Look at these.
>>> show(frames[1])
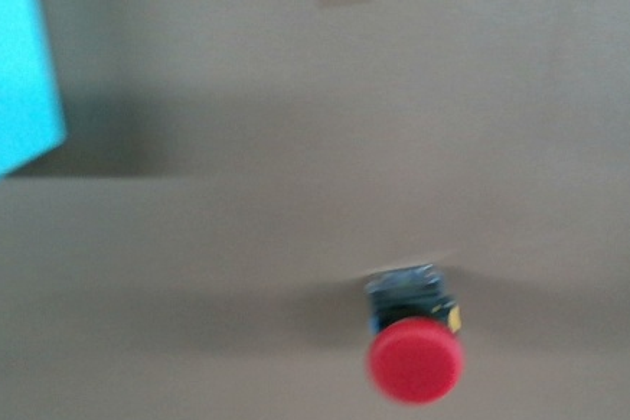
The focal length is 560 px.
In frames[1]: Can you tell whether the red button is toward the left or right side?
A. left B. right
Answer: B.
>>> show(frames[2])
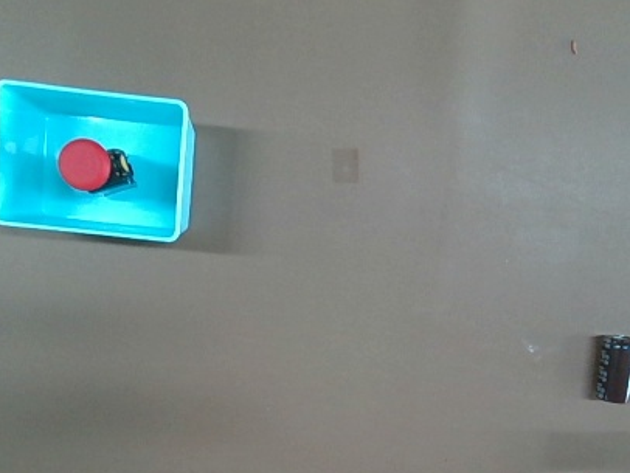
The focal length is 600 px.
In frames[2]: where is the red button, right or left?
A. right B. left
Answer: B.
